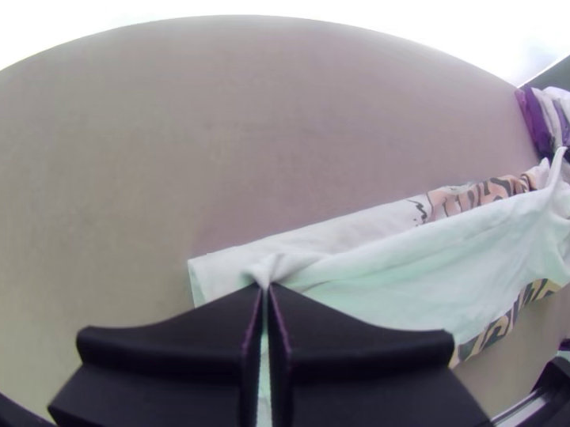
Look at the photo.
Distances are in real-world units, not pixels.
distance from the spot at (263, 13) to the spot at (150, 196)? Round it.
That's roughly 22 centimetres.
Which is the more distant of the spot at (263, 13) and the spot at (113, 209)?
The spot at (263, 13), by depth.
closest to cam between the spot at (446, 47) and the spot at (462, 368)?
the spot at (462, 368)
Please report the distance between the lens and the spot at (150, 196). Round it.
Estimated at 16 centimetres.
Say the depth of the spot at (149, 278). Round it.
The depth is 15 centimetres.
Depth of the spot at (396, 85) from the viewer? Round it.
The camera is 26 centimetres from the spot at (396, 85).
